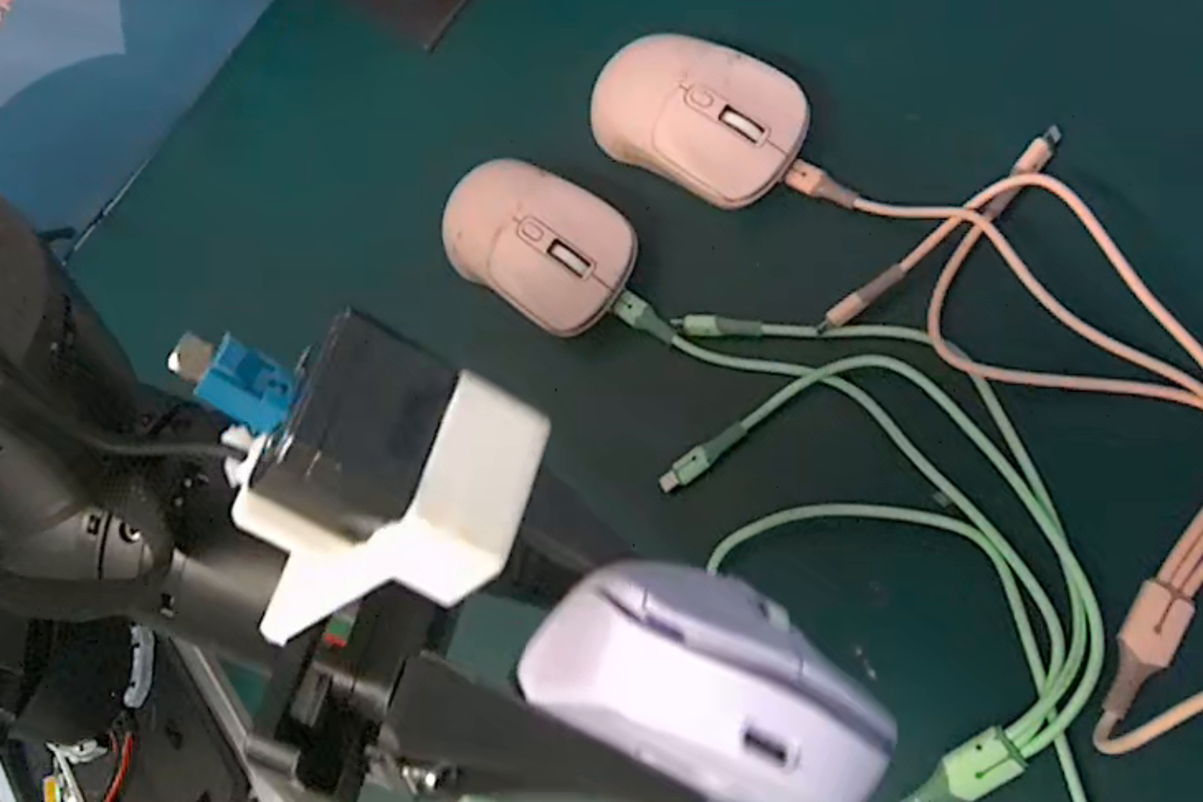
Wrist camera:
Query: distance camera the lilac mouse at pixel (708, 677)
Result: 0.203 m
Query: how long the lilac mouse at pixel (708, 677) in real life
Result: 0.066 m
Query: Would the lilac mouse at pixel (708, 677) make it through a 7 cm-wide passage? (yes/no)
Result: Yes
